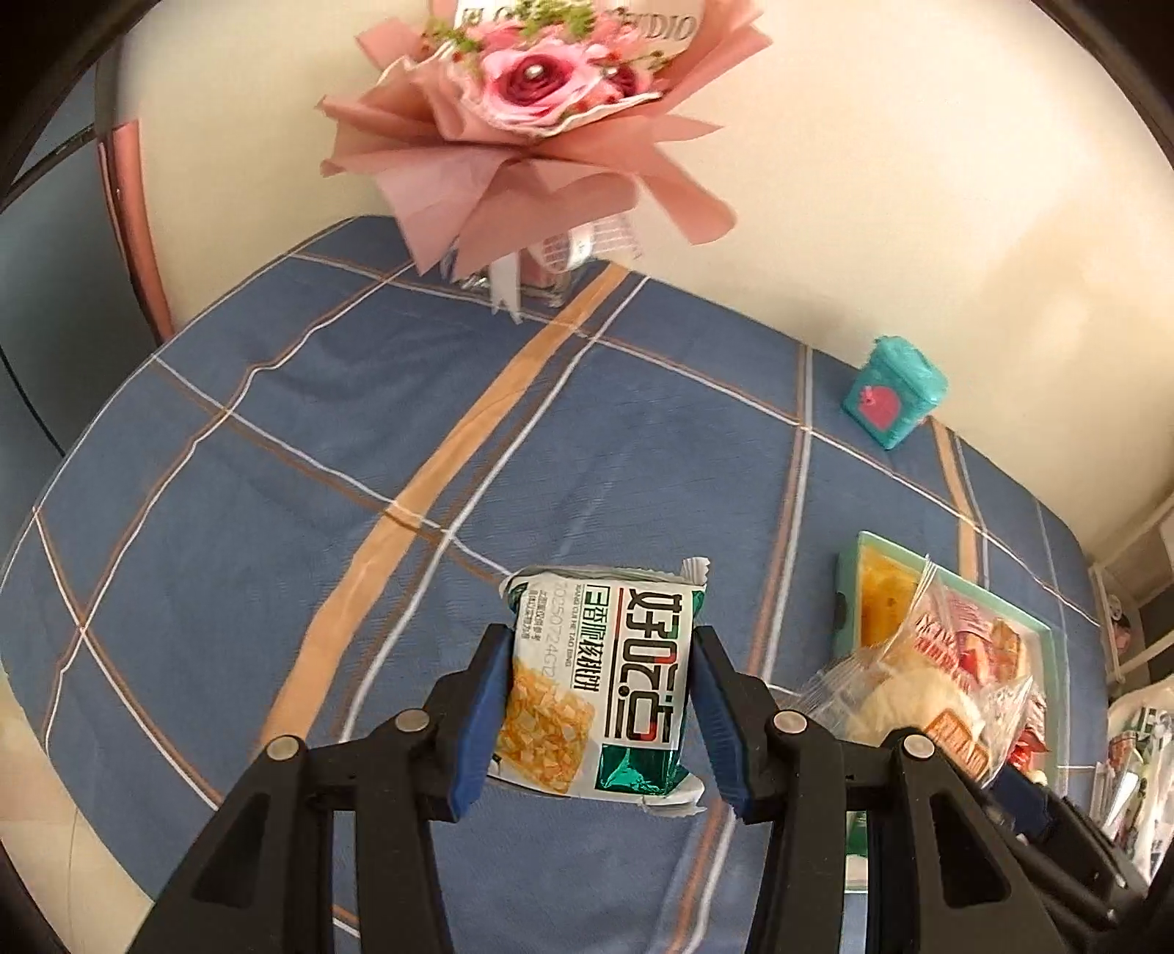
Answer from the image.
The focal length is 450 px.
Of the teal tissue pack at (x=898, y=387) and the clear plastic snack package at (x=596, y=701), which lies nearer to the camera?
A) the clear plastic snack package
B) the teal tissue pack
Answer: A
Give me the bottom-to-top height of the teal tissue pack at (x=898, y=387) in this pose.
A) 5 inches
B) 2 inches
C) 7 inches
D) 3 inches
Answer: D
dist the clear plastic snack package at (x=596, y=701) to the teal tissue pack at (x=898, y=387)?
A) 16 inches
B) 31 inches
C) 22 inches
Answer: A
